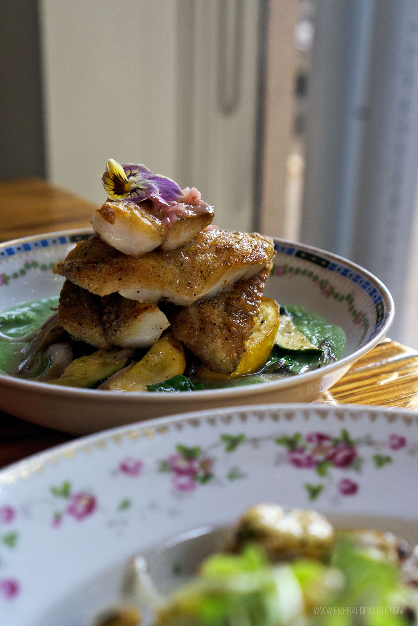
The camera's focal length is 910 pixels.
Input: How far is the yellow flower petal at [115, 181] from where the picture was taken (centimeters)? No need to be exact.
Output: 44 centimeters.
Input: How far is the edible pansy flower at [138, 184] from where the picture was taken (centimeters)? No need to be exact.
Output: 44 centimeters.
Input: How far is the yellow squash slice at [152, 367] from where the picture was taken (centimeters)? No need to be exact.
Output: 42 centimeters.
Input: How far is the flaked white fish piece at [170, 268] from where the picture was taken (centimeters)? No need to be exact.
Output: 43 centimeters.
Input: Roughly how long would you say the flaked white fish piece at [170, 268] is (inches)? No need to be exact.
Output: 4 inches.
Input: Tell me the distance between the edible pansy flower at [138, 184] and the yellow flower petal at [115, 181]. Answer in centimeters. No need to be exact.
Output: 1 centimeter.
